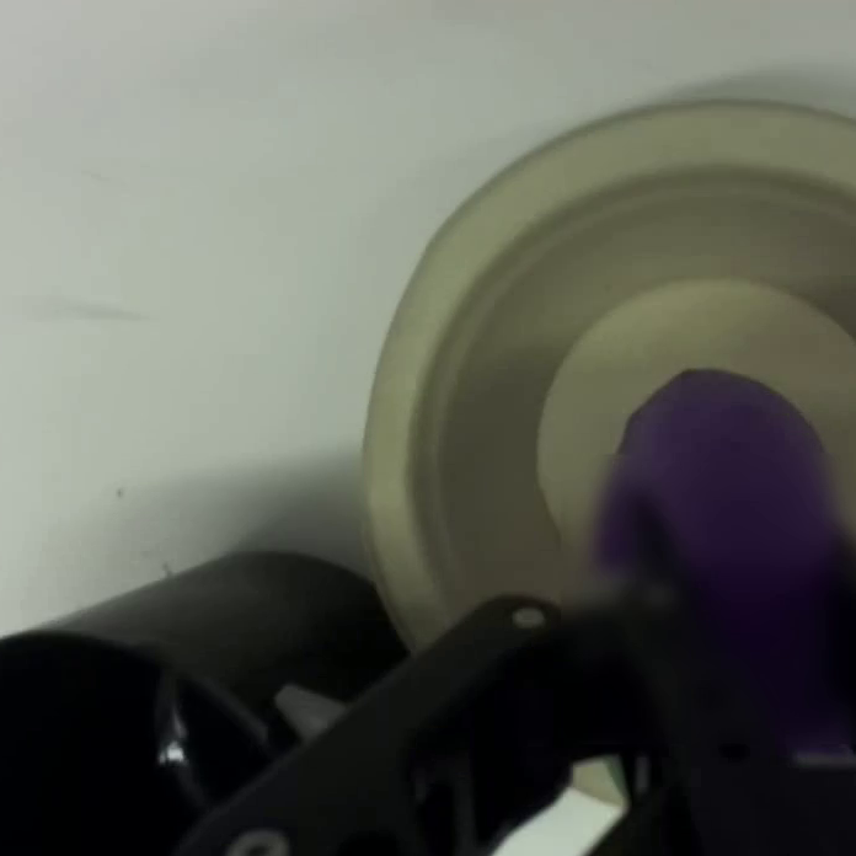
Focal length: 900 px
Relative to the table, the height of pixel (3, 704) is 3 inches.
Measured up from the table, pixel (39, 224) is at 0 inches.
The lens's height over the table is 9 inches.
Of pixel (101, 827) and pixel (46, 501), pixel (46, 501) is lower.
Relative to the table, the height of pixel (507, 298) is 1 inch.
